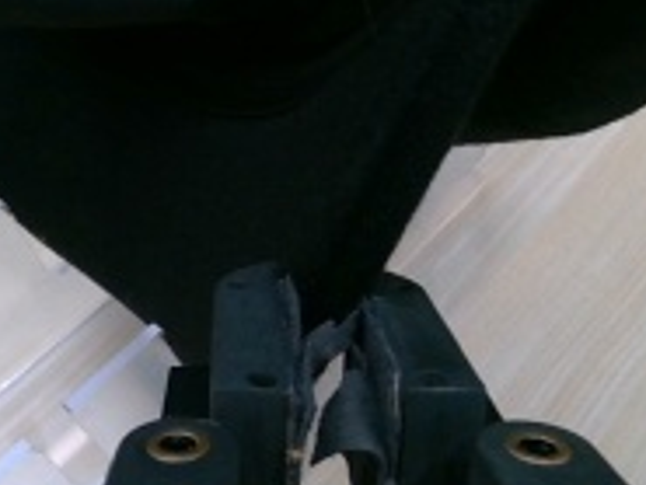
Query: Quick one: depth of the surface at (99, 193), in mm? Number only.
Result: 176
Query: Let me know the depth of the surface at (361, 354). Use mm. Number only.
Result: 101
Query: How far from the camera would you say the surface at (343, 451) is, in mm? Number only.
Result: 87
